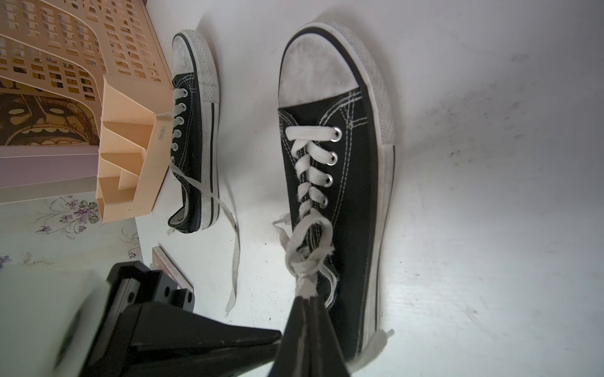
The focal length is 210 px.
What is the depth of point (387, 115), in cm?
14.0
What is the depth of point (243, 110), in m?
0.257
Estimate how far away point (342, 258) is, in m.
0.162
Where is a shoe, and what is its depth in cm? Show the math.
Location: (336, 124)
Edges: (287, 191), (390, 190)
Size in the image = √((390 - 287)² + (191 - 190)²) = 103 px
Real size ≈ 7.8 cm
Depth = focal length · real size / size in the image = 210 · 7.8 / 103 = 15.9 cm
